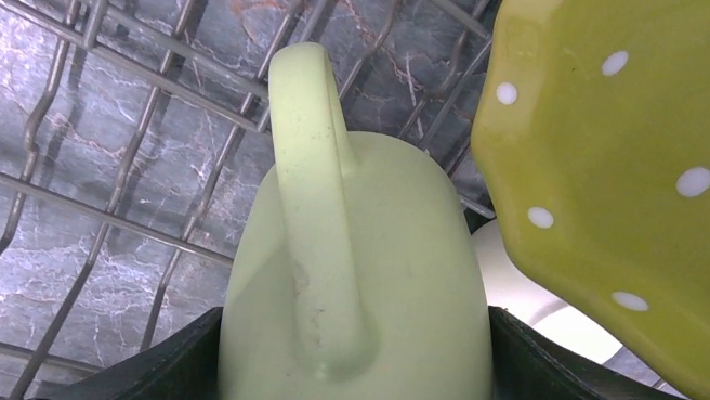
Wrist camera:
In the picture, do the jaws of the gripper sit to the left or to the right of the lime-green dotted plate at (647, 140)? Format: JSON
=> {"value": "left"}
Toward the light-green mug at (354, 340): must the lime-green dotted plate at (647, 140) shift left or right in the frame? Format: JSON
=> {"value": "left"}
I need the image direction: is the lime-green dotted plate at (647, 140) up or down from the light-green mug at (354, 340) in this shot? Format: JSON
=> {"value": "up"}
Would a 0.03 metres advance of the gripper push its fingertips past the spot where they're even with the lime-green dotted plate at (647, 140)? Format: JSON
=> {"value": true}
